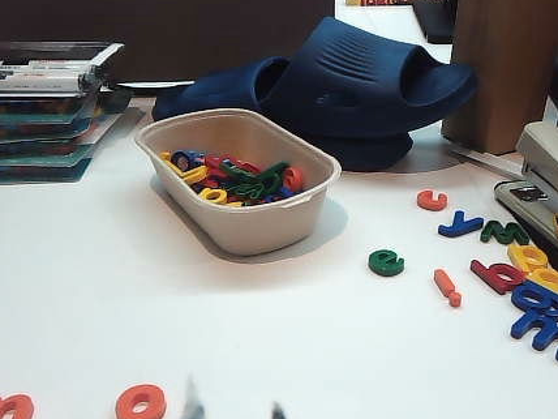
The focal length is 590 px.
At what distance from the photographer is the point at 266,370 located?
12.78 inches

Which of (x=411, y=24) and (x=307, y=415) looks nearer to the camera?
(x=307, y=415)

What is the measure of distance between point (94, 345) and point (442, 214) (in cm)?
27.1

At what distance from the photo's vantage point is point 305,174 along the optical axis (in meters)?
0.464

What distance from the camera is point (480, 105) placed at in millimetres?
534

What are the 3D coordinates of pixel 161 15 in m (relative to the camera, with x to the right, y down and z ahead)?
(-0.132, -0.218, 0.663)

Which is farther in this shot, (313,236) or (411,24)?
(411,24)

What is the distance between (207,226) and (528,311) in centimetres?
21.2

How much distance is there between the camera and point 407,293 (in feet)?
1.242

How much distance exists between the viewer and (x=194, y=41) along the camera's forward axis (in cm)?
68.0

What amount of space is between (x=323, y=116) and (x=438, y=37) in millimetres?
494

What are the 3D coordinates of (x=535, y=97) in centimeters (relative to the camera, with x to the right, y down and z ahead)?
(23.5, -10.3, 53.9)

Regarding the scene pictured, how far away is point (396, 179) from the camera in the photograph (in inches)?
20.30

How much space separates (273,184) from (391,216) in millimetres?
98

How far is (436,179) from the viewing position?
1.685 ft

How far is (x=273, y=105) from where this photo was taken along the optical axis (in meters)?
0.528

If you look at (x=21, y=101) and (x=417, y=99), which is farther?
(x=21, y=101)

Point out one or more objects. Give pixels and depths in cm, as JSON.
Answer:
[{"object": "round letter", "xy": [142, 407], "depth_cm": 30.6}]
